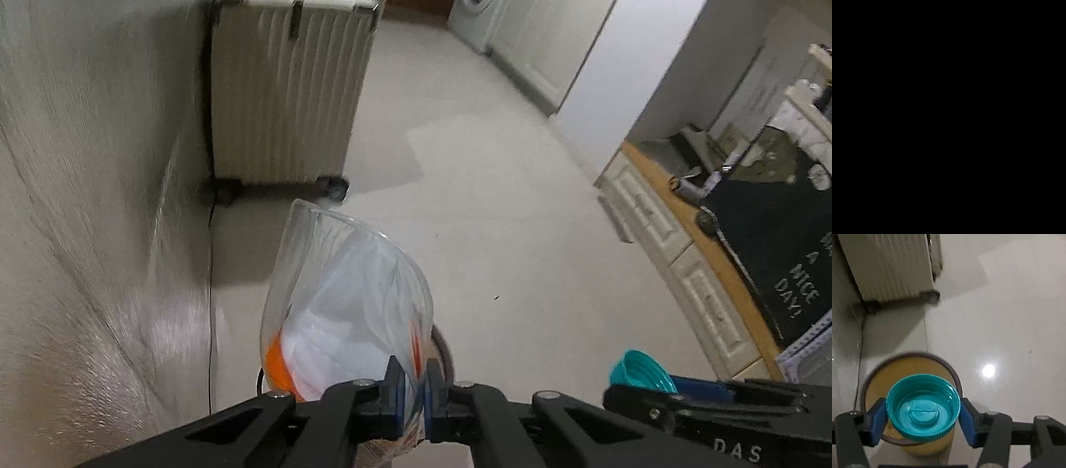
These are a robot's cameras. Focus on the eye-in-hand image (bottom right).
ok so the floor at [1013, 316] and the bin at [909, 366], which one is further away from the camera in this shot Looks like the floor.
Need depth of the cap at [923, 406] from the camera. (in centimeters) Its depth is about 13.9 cm.
How far is the floor at [1013, 316] located from the bin at [909, 366], in centimeters? 59.2 cm or so.
